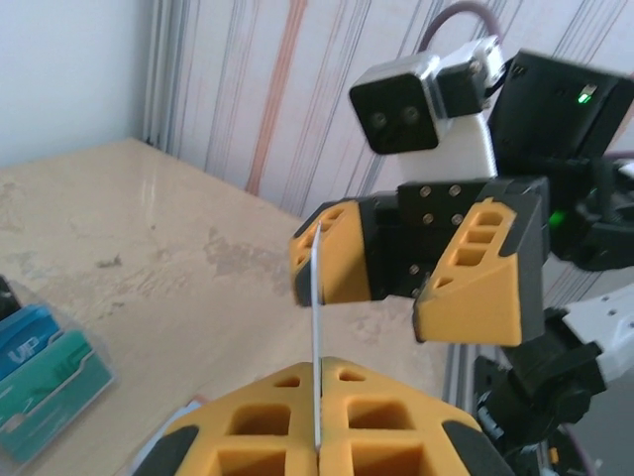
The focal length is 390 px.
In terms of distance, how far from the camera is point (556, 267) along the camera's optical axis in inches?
26.10

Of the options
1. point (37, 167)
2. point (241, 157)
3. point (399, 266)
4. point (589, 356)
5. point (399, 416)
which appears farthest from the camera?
point (241, 157)

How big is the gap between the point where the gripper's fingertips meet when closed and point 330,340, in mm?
404

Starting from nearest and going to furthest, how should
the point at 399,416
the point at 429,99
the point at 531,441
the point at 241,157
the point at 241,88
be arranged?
the point at 399,416 < the point at 429,99 < the point at 531,441 < the point at 241,88 < the point at 241,157

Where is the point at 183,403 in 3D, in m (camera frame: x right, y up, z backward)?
(-0.122, -0.157, -0.360)

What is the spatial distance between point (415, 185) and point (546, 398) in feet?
1.022

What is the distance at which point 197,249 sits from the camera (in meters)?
0.560

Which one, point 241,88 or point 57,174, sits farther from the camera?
point 241,88

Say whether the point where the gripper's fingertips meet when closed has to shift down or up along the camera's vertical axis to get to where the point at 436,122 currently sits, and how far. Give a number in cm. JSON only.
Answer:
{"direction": "up", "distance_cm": 8.8}

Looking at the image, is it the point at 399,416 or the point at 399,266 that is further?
the point at 399,266

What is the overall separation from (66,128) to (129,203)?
0.872ft

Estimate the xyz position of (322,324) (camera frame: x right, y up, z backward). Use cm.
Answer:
(1.2, -11.7, -50.6)

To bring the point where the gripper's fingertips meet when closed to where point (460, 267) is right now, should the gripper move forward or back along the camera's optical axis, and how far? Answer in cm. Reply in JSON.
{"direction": "forward", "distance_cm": 4.8}

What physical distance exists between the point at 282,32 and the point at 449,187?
0.609 meters

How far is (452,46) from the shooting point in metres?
0.583

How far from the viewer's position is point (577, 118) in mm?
221

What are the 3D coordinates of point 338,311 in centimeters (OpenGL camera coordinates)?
(3.5, -10.6, -53.6)

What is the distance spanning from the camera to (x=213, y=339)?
0.433 meters

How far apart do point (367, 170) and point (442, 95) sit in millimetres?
545

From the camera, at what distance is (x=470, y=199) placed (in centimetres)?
19.1

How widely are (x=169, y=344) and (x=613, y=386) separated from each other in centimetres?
64.1

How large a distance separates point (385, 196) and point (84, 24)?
0.707m

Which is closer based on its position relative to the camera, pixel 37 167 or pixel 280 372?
pixel 280 372

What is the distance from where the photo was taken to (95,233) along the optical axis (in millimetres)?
520

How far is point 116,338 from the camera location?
15.59 inches

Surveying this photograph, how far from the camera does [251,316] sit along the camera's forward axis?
47.8 cm

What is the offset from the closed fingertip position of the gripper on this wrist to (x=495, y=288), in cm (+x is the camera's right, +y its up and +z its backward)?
(6.3, 1.6, -4.0)
